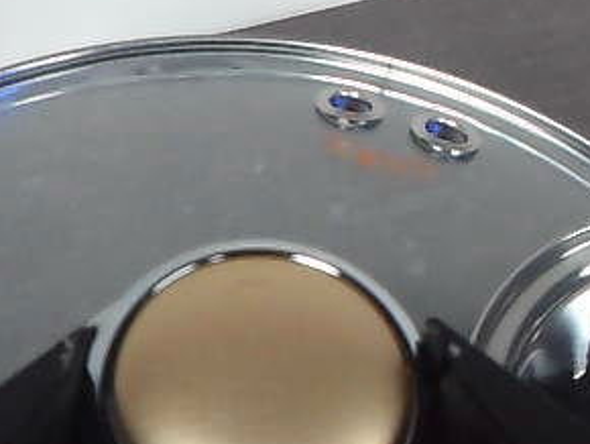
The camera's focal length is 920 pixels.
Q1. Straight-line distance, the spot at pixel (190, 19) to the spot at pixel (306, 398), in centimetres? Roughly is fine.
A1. 78 centimetres

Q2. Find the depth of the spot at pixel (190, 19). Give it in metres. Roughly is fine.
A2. 0.85 metres

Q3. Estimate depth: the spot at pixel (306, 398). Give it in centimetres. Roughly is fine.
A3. 11 centimetres

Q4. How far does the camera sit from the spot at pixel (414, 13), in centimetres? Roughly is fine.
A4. 85 centimetres

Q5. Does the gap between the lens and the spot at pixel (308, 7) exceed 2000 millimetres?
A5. no

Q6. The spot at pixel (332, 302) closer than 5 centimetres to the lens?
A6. no

